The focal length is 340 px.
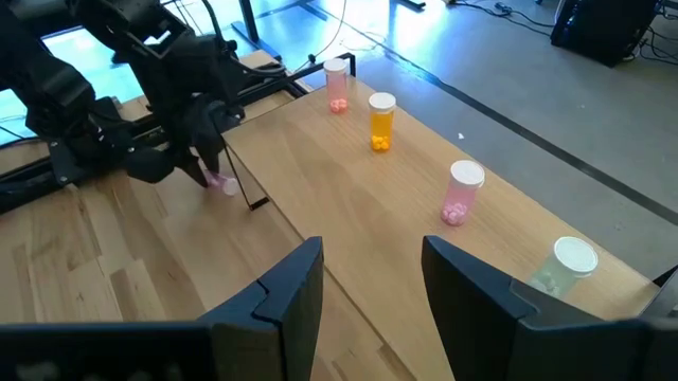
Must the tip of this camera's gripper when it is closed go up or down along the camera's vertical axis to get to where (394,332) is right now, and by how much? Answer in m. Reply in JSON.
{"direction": "down", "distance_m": 0.087}

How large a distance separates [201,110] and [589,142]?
1981mm

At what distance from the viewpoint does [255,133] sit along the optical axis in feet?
1.33

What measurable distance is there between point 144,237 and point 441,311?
513mm

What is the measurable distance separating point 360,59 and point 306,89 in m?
1.83

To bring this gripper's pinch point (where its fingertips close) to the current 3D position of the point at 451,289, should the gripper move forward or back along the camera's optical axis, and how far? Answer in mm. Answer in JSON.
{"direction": "back", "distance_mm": 25}

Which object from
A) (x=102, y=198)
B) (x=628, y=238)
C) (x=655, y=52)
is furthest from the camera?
(x=655, y=52)

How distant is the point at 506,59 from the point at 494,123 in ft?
2.27

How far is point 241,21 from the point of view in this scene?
277.4 centimetres

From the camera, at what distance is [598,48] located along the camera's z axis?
219.7 centimetres

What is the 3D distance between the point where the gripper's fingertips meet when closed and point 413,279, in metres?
0.19

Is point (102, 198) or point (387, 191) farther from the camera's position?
point (102, 198)

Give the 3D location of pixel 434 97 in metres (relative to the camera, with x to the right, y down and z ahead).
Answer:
(0.532, -0.561, 2.062)

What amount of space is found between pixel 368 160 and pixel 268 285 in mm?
305

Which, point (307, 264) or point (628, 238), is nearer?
point (307, 264)

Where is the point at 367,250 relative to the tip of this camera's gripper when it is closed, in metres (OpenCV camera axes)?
(0.008, 0.033, 0.191)

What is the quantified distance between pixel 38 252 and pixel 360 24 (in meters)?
2.65

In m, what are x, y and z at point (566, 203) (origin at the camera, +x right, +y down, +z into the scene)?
(0.991, 0.057, 1.537)

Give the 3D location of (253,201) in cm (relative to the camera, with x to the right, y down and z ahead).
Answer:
(-14.2, 1.6, 52.8)

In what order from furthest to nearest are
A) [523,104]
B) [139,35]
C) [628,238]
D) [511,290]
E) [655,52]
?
[655,52] > [523,104] > [628,238] > [139,35] > [511,290]

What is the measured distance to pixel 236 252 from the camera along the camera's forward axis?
1.550 ft

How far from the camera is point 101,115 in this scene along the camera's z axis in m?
0.57

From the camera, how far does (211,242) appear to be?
1.588ft

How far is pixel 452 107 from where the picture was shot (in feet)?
6.55

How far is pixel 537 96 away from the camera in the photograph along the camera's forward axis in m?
2.03

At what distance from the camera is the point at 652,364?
37 millimetres

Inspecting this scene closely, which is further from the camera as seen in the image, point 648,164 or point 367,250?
point 648,164
